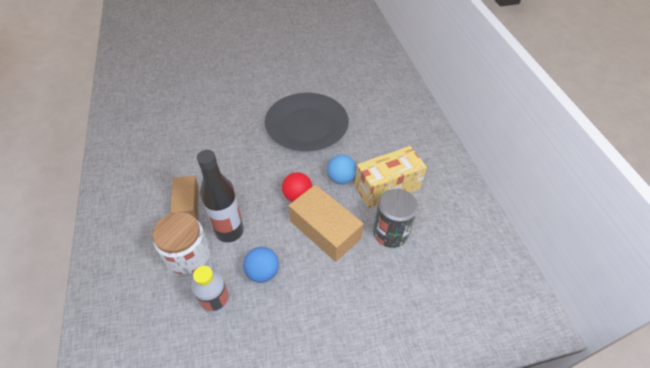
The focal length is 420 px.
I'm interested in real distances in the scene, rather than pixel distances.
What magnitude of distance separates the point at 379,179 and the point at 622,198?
16.04 inches

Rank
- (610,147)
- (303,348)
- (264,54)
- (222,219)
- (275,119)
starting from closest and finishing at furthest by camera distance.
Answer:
(610,147) < (303,348) < (222,219) < (275,119) < (264,54)

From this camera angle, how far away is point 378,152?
1010mm

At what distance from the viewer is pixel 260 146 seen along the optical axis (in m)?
1.019

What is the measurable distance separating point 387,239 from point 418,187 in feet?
0.561

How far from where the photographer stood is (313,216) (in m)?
0.824

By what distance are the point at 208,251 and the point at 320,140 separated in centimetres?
38.0

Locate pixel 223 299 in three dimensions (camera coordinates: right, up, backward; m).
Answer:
(-0.179, -0.204, -0.743)

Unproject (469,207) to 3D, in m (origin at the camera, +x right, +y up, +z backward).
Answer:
(0.315, -0.051, -0.916)

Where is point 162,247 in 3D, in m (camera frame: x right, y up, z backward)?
(-0.287, -0.111, -0.740)

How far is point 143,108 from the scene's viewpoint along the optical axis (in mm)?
1095

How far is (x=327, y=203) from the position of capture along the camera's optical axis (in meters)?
0.844

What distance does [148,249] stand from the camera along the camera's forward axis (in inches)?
33.21

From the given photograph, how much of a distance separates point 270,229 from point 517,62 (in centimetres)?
57.4

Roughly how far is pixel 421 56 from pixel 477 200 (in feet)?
1.500

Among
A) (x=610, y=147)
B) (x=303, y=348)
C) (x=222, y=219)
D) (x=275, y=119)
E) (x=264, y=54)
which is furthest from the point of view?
(x=264, y=54)

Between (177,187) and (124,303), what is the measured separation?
0.249 meters

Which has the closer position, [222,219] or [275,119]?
[222,219]

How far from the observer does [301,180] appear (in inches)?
34.40

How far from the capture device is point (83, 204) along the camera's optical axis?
90.9cm

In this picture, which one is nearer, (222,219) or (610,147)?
(610,147)

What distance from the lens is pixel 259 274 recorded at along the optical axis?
2.488ft
